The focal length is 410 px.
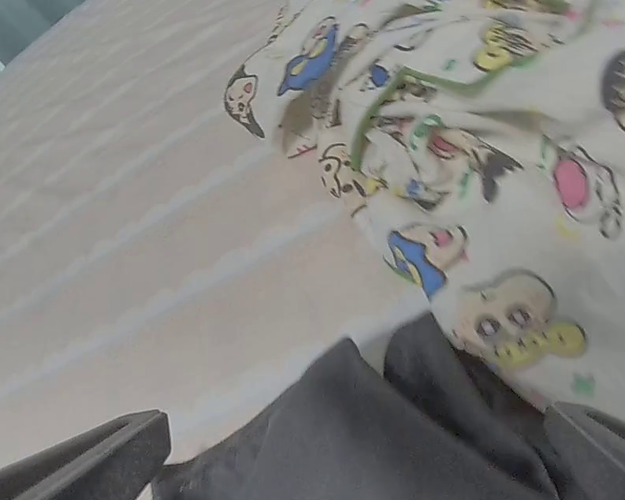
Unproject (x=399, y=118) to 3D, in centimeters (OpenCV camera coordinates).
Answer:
(4.2, -6.3, 18.9)

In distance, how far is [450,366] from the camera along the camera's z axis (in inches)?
5.61

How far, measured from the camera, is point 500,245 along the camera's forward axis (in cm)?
15.1

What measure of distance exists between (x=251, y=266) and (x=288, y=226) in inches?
1.28

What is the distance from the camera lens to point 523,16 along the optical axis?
0.152 metres

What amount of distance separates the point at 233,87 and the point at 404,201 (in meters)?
0.137

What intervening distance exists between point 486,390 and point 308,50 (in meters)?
0.194

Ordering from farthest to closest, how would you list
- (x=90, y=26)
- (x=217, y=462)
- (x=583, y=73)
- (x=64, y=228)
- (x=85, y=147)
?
(x=90, y=26) > (x=85, y=147) > (x=64, y=228) > (x=217, y=462) > (x=583, y=73)

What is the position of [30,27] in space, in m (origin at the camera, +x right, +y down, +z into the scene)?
(-0.946, -0.700, 1.081)

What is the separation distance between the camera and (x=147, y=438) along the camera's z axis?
8.7 centimetres

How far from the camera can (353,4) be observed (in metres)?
0.198

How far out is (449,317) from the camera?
0.146 m

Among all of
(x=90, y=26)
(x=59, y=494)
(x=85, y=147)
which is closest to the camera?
(x=59, y=494)

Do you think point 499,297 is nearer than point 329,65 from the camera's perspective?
Yes

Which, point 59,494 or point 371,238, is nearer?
point 59,494

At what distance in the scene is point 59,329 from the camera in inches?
11.68

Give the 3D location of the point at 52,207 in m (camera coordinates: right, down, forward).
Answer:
(-0.271, -0.039, 0.387)

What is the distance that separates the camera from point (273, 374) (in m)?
0.208

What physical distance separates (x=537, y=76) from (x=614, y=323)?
3.93 inches

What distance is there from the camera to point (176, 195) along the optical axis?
0.306 m

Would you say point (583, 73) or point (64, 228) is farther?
point (64, 228)

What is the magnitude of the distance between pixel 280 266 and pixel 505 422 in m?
0.144

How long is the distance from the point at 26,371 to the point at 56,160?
0.840 ft
